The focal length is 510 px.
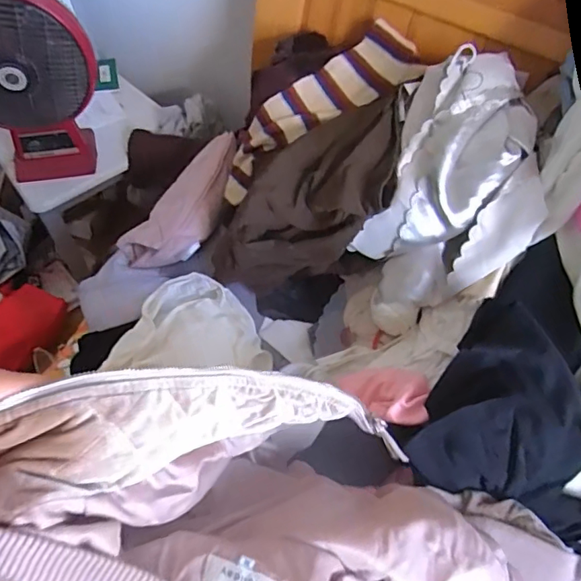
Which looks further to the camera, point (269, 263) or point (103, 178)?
point (103, 178)

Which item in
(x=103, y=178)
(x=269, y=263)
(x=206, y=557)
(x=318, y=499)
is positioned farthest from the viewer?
(x=103, y=178)

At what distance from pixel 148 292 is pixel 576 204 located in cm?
70.1

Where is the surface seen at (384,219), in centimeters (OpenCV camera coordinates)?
(14.2, -10.6, 76.6)

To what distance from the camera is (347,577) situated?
427 mm

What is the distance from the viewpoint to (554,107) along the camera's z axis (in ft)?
2.56

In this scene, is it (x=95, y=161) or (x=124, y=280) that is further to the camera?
(x=95, y=161)

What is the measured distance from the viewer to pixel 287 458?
1.828 feet

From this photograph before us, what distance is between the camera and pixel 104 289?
3.076 ft

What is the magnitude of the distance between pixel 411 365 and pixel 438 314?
0.286 ft

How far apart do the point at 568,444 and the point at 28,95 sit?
1.10 metres

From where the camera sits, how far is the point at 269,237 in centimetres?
85.6

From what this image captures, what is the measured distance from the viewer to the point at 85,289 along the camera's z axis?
37.36 inches

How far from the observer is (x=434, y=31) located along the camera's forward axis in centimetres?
88.3

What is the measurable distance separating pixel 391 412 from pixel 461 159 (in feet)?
1.17

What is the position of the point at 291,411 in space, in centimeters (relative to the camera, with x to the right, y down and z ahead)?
(0.1, 10.7, 45.1)

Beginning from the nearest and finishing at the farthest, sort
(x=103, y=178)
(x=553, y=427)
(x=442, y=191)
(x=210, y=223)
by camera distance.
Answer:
(x=553, y=427), (x=442, y=191), (x=210, y=223), (x=103, y=178)

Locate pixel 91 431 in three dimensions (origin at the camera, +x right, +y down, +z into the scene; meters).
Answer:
(-0.113, 0.080, 0.291)

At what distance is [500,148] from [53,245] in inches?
49.21

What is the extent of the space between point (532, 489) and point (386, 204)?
1.407 ft

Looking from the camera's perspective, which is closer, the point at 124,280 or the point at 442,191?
the point at 442,191

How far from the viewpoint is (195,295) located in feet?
2.97

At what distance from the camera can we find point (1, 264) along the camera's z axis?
1291 millimetres
